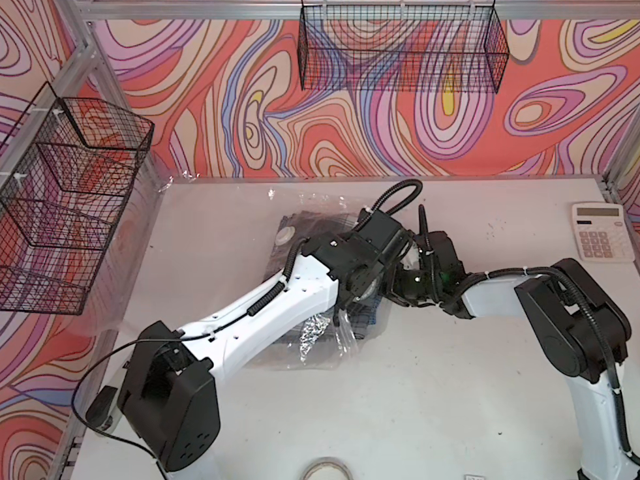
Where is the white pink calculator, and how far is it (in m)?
(601, 229), 1.092 m
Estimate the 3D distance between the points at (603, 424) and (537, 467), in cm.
25.9
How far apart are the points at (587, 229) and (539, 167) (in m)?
0.23
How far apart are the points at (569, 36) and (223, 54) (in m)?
0.72
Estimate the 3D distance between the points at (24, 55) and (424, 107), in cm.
77.2
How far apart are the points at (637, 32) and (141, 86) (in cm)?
105.2
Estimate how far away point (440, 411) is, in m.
0.86
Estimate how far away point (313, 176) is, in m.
1.25
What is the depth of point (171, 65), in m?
1.02
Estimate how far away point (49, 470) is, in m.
0.84
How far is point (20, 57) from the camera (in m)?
0.78
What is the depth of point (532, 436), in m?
0.83
